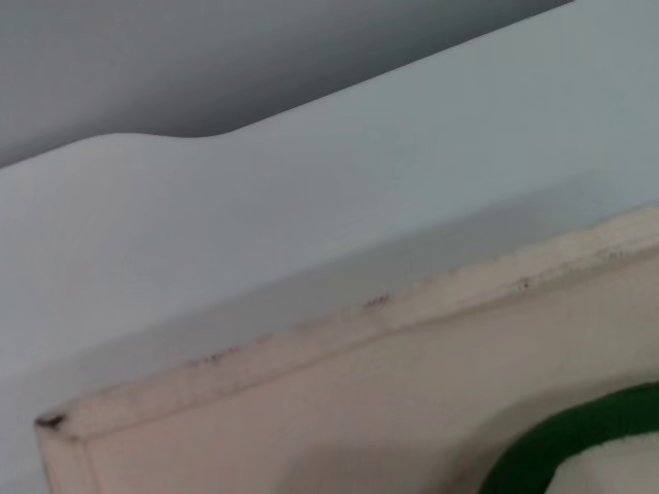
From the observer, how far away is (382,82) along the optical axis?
28.9 cm

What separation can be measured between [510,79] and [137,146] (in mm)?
172

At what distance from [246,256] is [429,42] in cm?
16.5

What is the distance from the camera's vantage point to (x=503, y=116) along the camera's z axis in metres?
0.284

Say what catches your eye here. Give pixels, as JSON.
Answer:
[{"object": "handle", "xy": [578, 437]}]

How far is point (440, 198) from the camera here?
0.263 meters

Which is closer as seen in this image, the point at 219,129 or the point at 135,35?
the point at 135,35

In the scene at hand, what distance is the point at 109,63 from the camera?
248 mm

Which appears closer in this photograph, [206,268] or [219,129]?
[206,268]

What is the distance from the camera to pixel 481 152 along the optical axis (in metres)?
0.274

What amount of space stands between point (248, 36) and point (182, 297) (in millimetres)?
116

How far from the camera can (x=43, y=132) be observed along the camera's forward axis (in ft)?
0.856

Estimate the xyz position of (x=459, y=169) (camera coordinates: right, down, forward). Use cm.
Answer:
(5.9, -3.5, 27.0)

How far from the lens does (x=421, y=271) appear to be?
0.250 meters

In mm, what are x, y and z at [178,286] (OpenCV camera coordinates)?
(-56, 14, 246)

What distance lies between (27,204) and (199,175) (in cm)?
7.0

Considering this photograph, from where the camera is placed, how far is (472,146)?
0.904 feet
